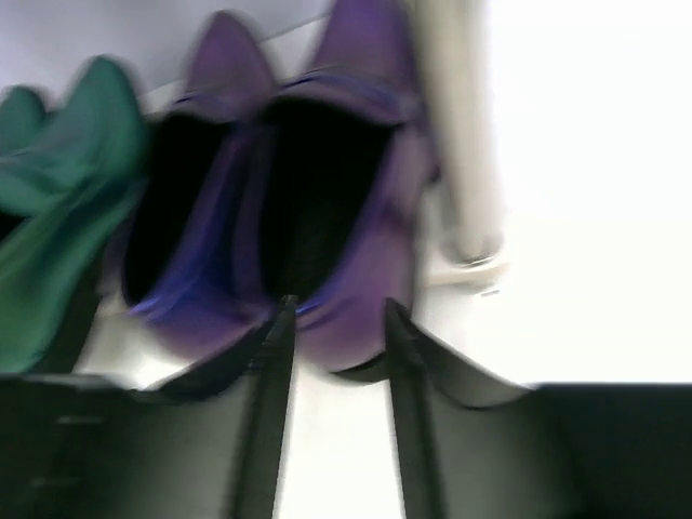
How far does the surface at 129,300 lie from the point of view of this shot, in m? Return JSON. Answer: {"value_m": 0.198}
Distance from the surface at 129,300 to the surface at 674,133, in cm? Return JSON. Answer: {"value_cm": 38.9}
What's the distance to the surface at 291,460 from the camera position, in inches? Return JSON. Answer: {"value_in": 12.1}
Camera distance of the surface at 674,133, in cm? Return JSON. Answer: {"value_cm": 31.9}
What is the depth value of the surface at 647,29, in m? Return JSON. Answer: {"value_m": 0.361}
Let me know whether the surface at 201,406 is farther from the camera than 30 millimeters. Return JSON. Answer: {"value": true}
